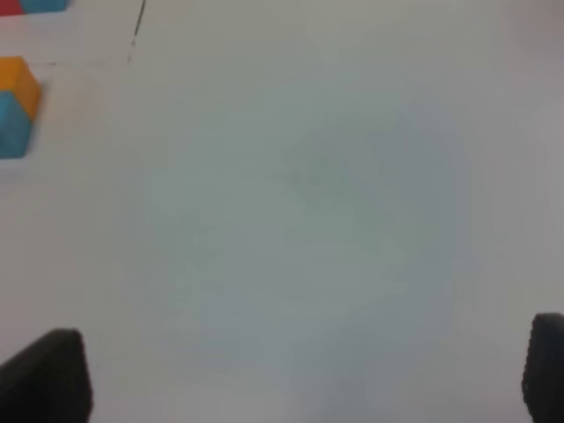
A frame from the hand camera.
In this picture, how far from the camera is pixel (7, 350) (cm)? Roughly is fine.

32 cm from the camera.

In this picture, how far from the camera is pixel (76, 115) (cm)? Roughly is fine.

42 cm from the camera.

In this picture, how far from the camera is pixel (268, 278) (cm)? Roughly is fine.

35 cm from the camera.

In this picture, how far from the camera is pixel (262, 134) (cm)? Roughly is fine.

41 cm from the camera.

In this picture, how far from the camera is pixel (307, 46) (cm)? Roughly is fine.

47 cm from the camera.

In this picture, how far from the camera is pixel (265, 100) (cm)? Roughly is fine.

43 cm from the camera.

